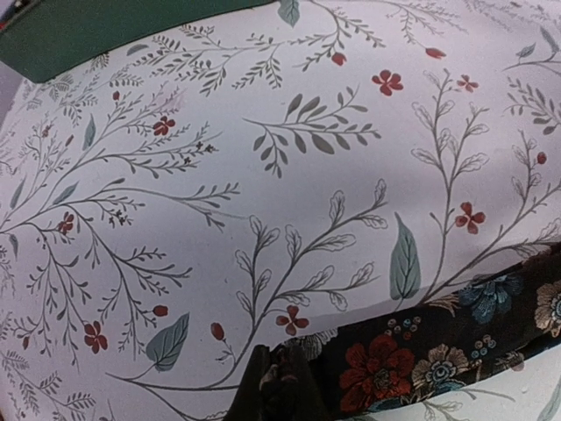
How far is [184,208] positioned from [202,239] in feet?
0.07

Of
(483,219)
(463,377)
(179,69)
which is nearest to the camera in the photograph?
(463,377)

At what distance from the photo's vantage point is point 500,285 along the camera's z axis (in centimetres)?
9.2

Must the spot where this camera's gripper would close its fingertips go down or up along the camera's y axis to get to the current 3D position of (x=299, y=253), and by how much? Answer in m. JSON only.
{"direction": "up", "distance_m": 0.032}

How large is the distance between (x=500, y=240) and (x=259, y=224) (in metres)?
0.11

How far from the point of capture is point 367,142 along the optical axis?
13.2 cm

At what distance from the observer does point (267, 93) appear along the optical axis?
0.15m

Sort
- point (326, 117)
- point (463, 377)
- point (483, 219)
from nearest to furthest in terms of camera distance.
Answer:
point (463, 377) < point (483, 219) < point (326, 117)

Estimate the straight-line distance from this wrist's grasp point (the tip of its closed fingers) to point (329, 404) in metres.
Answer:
0.03

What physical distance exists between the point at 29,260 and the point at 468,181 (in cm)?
27.2

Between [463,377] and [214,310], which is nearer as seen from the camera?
[463,377]

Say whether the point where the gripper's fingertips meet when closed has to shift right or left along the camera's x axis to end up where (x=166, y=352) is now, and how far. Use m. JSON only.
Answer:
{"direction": "left", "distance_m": 0.052}

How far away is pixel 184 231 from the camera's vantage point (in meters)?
0.14

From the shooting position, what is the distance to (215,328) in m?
0.12

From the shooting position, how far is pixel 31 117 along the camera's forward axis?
0.22 metres

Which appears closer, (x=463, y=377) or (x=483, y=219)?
(x=463, y=377)

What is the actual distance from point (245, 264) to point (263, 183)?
1.47 inches

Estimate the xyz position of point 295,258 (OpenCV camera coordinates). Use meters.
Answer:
(0.007, 0.022, 0.123)

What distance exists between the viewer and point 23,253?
16.5cm

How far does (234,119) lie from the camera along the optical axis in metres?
0.15

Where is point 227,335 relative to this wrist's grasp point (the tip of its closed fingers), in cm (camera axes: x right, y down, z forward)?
(-2.2, 0.3, 2.5)

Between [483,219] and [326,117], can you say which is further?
[326,117]

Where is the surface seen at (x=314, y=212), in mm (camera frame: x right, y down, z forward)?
(16, 3, 127)

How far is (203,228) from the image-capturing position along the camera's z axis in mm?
137

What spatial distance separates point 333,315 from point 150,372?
0.300ft

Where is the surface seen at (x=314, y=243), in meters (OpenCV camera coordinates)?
(0.015, 0.015, 0.123)

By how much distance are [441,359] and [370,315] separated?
3.4cm
